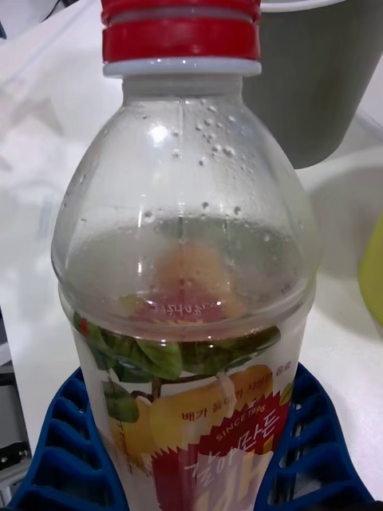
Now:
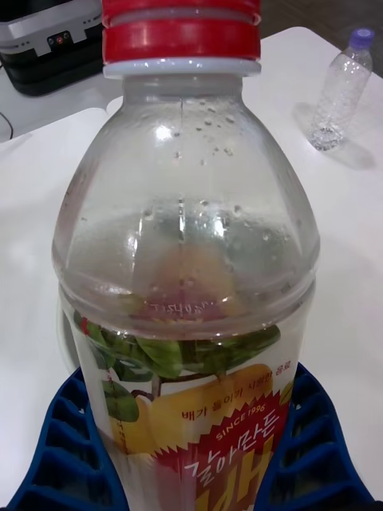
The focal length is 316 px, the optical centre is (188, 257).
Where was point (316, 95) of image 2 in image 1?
out of view
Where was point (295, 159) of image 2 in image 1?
out of view
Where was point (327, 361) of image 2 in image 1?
out of view
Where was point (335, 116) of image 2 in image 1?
out of view
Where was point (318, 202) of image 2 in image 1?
out of view
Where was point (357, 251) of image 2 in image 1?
out of view
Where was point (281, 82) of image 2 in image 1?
out of view
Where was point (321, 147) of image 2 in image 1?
out of view
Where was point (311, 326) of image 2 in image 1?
out of view
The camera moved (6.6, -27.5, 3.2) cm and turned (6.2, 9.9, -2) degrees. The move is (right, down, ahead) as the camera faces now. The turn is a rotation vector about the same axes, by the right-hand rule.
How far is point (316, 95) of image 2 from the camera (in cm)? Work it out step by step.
Same point in image 1: out of view, so can't triangulate
Depth ≈ 72.1 cm
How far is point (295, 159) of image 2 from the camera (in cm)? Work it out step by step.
Same point in image 1: out of view, so can't triangulate
Depth ≈ 63.5 cm
